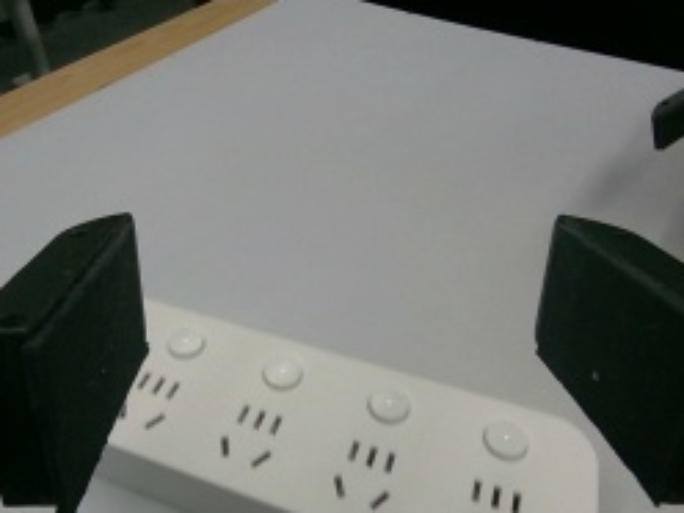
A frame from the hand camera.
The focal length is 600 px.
### Answer this for the image: point <161, 183> closer to the camera than the strip at <365, 467>?
a: Yes
b: No
b: No

### Point <111, 293> vs point <354, 467>, which is nearer the lens?
a: point <111, 293>
b: point <354, 467>
a: point <111, 293>

### When you look at this photo, can you tell me which of the two, point <241, 6> or point <64, 506>, is positioned farther away from the camera that took it?
a: point <64, 506>
b: point <241, 6>
b: point <241, 6>

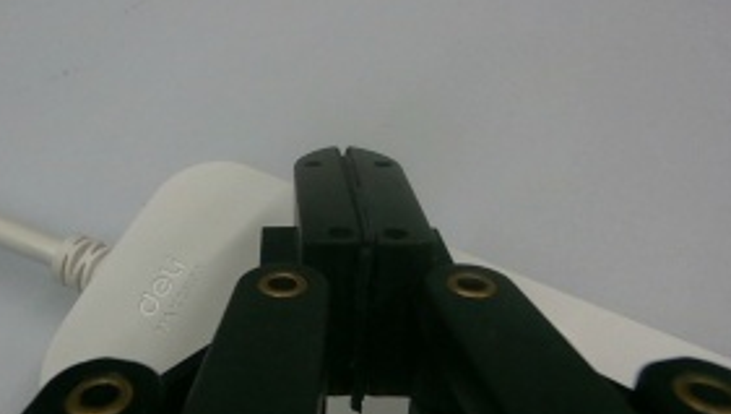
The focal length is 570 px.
### Answer this for the image: point <295, 29> closer to the camera than the power strip at <180, 253>?
a: Yes
b: No
b: No

### Point <240, 207> vs point <188, 42>, which is nearer the lens?
a: point <240, 207>
b: point <188, 42>
a: point <240, 207>

### When you look at this photo, can you tell me which of the two, point <321, 259> or point <178, 22>, is positioned farther away from the camera that took it?
a: point <321, 259>
b: point <178, 22>
b: point <178, 22>

